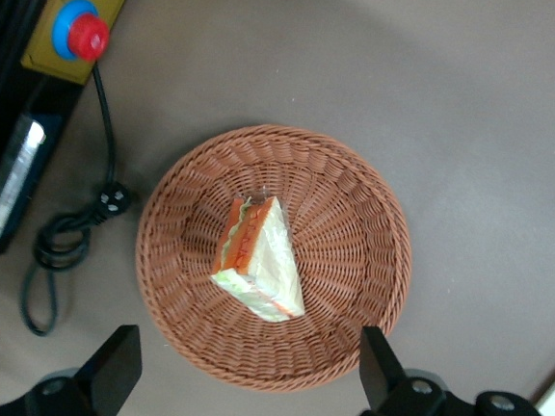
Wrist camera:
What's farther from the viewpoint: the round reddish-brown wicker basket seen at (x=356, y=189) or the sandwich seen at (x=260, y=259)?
the round reddish-brown wicker basket
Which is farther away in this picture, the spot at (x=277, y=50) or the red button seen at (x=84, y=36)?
the spot at (x=277, y=50)
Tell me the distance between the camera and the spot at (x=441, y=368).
approximately 460mm
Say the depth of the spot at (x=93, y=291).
approximately 468mm
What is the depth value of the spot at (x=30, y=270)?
approximately 466mm
